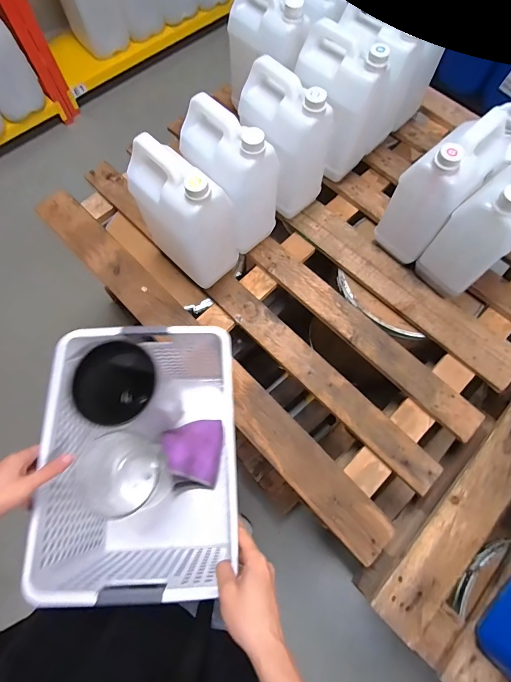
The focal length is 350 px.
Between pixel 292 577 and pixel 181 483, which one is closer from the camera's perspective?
pixel 181 483

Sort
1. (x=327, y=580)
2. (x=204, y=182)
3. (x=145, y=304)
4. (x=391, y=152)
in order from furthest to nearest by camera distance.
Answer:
(x=327, y=580)
(x=391, y=152)
(x=145, y=304)
(x=204, y=182)

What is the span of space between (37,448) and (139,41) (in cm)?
247.1

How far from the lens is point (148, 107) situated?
6.791ft

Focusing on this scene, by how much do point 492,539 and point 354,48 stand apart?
3.399ft

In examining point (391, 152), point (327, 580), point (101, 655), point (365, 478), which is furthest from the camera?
point (327, 580)

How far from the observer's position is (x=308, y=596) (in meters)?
1.25

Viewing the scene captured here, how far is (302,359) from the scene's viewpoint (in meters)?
0.78

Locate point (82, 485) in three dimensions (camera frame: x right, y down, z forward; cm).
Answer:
(-27.1, 22.6, 54.6)

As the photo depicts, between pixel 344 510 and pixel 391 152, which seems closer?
pixel 344 510

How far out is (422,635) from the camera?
605mm

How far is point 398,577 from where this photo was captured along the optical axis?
2.073 ft

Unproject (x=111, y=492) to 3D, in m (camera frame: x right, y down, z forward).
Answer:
(-0.259, 0.270, 0.626)

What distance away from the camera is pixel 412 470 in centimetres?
70.6

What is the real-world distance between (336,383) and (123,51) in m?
2.31

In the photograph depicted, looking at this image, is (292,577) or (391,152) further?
(292,577)

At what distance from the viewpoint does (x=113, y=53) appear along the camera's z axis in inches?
77.13

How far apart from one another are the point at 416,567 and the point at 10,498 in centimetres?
66.2

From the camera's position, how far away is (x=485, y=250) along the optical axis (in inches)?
25.87

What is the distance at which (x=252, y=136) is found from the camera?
613mm

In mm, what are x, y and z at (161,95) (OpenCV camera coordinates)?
(-554, -1446, 2060)

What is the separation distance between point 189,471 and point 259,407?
0.655 feet

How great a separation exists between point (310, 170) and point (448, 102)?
63.7cm
